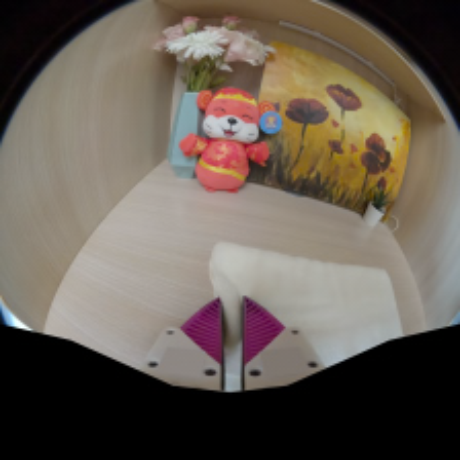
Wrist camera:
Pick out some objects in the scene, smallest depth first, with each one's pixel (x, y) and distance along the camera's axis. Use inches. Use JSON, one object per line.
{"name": "red tiger plush toy", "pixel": [231, 124], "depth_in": 10.7}
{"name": "blue vase", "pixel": [187, 118], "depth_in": 11.7}
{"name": "small potted plant", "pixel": [378, 198], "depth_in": 14.0}

